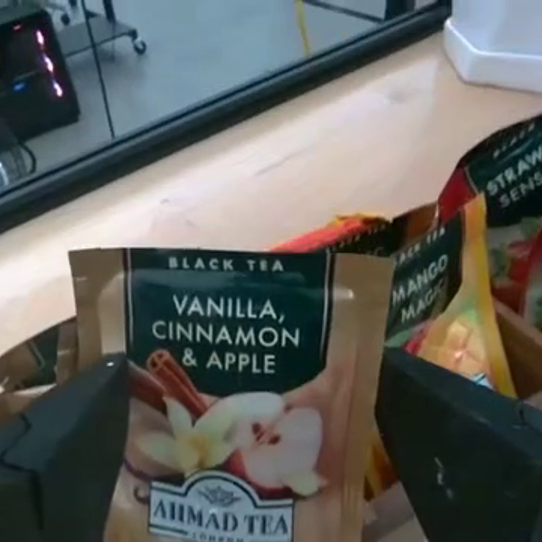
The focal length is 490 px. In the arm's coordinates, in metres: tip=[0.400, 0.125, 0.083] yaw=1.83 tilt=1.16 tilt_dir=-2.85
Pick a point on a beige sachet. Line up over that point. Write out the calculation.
Beige sachet: pixel (231, 395)
Going straight down, the gripper lands at: (246, 360)
Offset right in the picture ~ -0.003 m
Offset up in the picture ~ -0.013 m
Picture right, in the arm's axes = (cos(yaw), sin(yaw)) = (cos(1.83), sin(1.83)) = (-0.256, 0.967)
Picture up, in the arm's axes = (-sin(yaw), cos(yaw)) = (-0.967, -0.256)
Move = offset right * picture right + offset up * picture up = -0.003 * (-0.256, 0.967) + (-0.013) * (-0.967, -0.256) = (0.013, 0.000) m
Target = tip + move = (0.400, 0.125) + (0.013, 0.000) = (0.413, 0.125) m
Length of the move = sqrt(0.013**2 + 0.000**2) = 0.013 m
Lined up already (within 0.02 m)? 0.013 < 0.02, so yes
